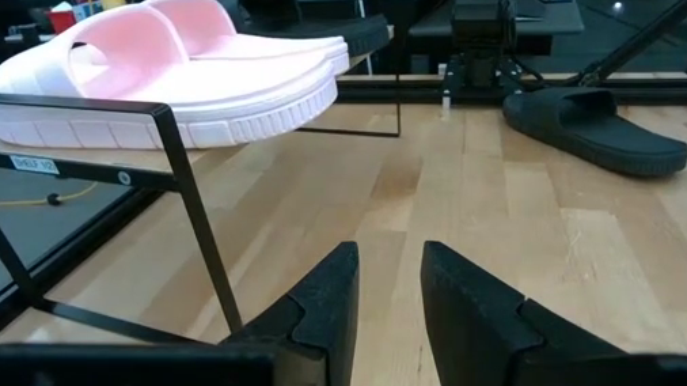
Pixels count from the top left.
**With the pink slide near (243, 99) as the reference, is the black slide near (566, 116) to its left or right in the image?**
Right.

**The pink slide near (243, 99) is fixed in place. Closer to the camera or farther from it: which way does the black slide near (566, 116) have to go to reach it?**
Closer.

